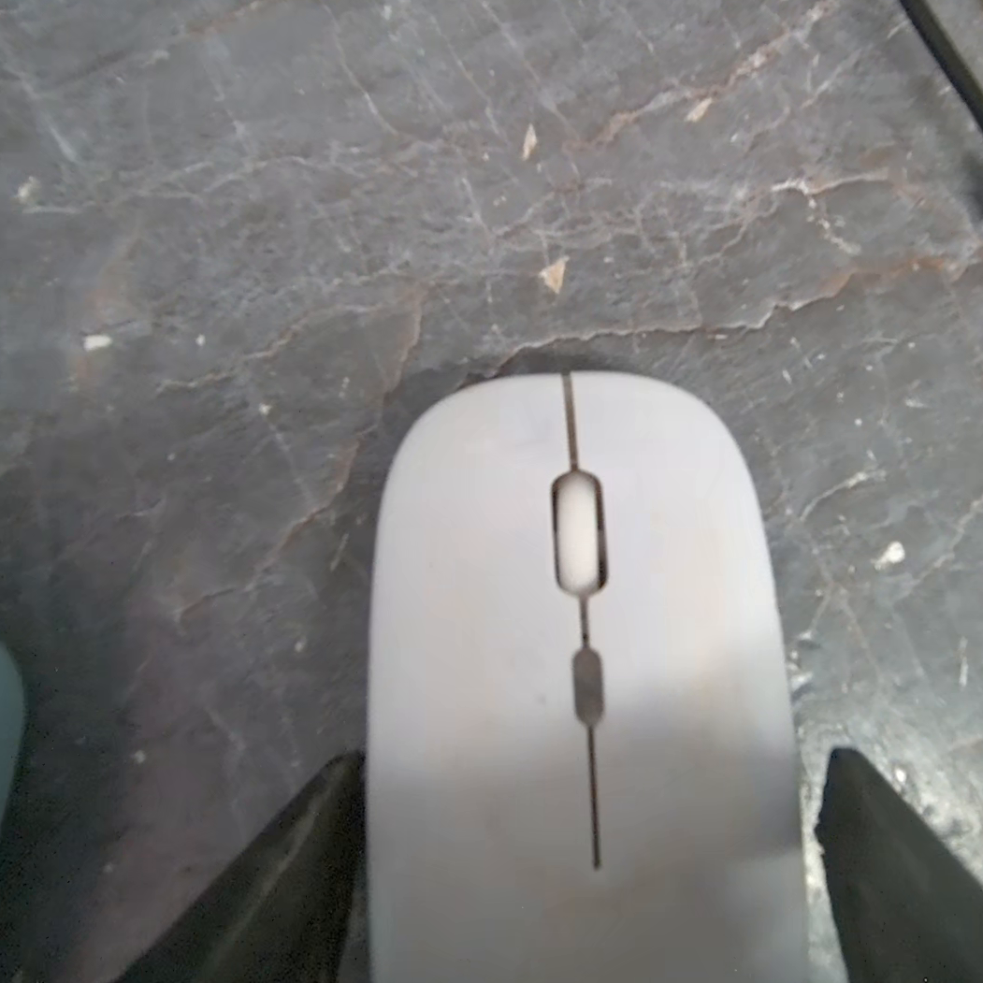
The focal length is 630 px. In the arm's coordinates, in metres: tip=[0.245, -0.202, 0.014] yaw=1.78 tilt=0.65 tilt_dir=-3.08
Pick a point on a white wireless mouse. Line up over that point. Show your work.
White wireless mouse: pixel (590, 884)
Spot straight below the gripper: (584, 798)
Error right in the picture ≈ -0.002 m
Error up in the picture ≈ -0.003 m
Picture right, in the arm's axes = (cos(yaw), sin(yaw)) = (cos(1.78), sin(1.78)) = (-0.208, 0.978)
Picture up, in the arm's axes = (-sin(yaw), cos(yaw)) = (-0.978, -0.208)
Move = error right · picture right + error up · picture up = -0.002 · (-0.208, 0.978) + (-0.003) · (-0.978, -0.208) = (0.003, -0.001) m
Target = tip + move = (0.245, -0.202) + (0.003, -0.001) = (0.248, -0.203) m
Length of the move = √(0.003² + (-0.001)²) = 0.003 m
Already lined up (within 0.02 m)? 0.003 < 0.02, so yes
